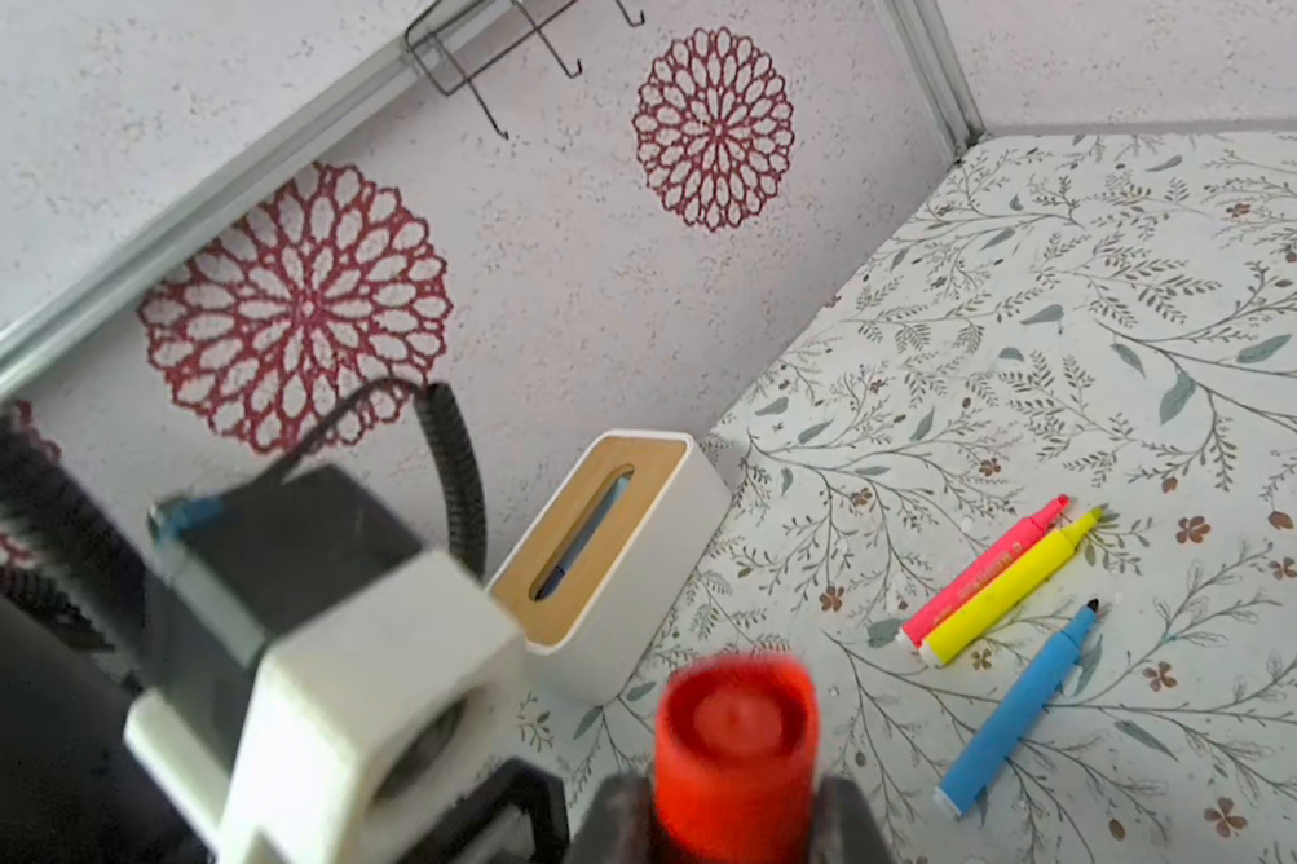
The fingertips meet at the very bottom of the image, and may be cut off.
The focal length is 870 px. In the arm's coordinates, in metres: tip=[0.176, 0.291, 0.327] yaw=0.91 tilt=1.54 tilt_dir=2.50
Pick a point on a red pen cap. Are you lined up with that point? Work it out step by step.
Red pen cap: at (736, 722)
Going straight down, the gripper lands: below the picture
Gap right in the picture ~ 0.011 m
Gap up in the picture ~ -0.003 m
Picture right, in the arm's axes = (cos(yaw), sin(yaw)) = (cos(0.91), sin(0.91)) = (0.614, 0.790)
Picture up, in the arm's axes = (-sin(yaw), cos(yaw)) = (-0.790, 0.614)
Move = gap right * picture right + gap up * picture up = 0.011 * (0.614, 0.790) + (-0.003) * (-0.790, 0.614) = (0.009, 0.007) m
Target = tip + move = (0.176, 0.291) + (0.009, 0.007) = (0.185, 0.298) m
Length of the move = sqrt(0.009**2 + 0.007**2) = 0.011 m
Lined up (within 0.02 m)? 0.011 < 0.02, so yes
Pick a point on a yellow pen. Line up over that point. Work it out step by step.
Yellow pen: at (1055, 550)
Going straight down, the gripper lands: below the picture
Gap right in the picture ~ 0.028 m
Gap up in the picture ~ 0.296 m
Picture right, in the arm's axes = (cos(yaw), sin(yaw)) = (cos(0.91), sin(0.91)) = (0.614, 0.790)
Picture up, in the arm's axes = (-sin(yaw), cos(yaw)) = (-0.790, 0.614)
Move = gap right * picture right + gap up * picture up = 0.028 * (0.614, 0.790) + 0.296 * (-0.790, 0.614) = (-0.217, 0.204) m
Target = tip + move = (0.176, 0.291) + (-0.217, 0.204) = (-0.041, 0.495) m
Length of the move = sqrt((-0.217)**2 + 0.204**2) = 0.298 m
Lined up already (within 0.02 m)? 0.298 >= 0.02, so no
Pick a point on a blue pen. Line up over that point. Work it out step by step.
Blue pen: at (1039, 684)
Going straight down, the gripper lands: below the picture
Gap right in the picture ~ -0.005 m
Gap up in the picture ~ 0.228 m
Picture right, in the arm's axes = (cos(yaw), sin(yaw)) = (cos(0.91), sin(0.91)) = (0.614, 0.790)
Picture up, in the arm's axes = (-sin(yaw), cos(yaw)) = (-0.790, 0.614)
Move = gap right * picture right + gap up * picture up = -0.005 * (0.614, 0.790) + 0.228 * (-0.790, 0.614) = (-0.183, 0.136) m
Target = tip + move = (0.176, 0.291) + (-0.183, 0.136) = (-0.007, 0.427) m
Length of the move = sqrt((-0.183)**2 + 0.136**2) = 0.228 m
Lined up already (within 0.02 m)? 0.228 >= 0.02, so no
